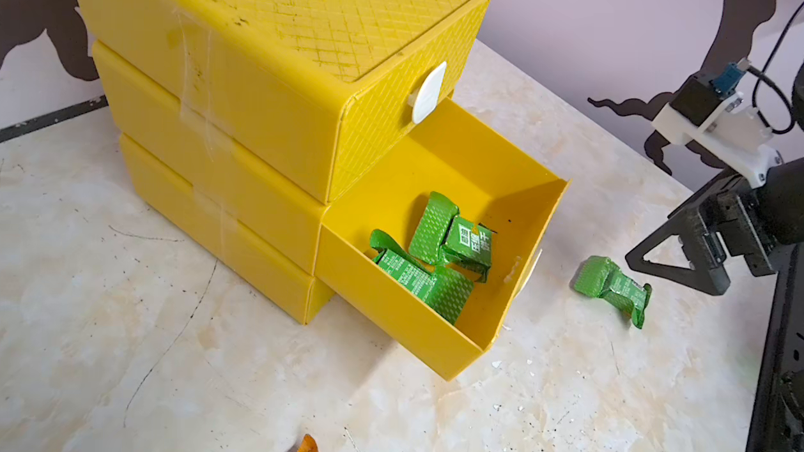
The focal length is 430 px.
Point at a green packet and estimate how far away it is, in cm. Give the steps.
Pixel: (442, 287)
Opposite edges: (371, 246), (464, 304)
Size in pixels = sqrt((464 - 371)**2 + (304 - 246)**2) = 110 px
True size ~ 8.1 cm
Distance from the camera = focal length * true size / size in pixels = 430 * 8.1 / 110 = 31.7 cm
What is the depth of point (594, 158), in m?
0.636
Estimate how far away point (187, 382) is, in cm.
32.6
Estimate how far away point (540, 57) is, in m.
0.792
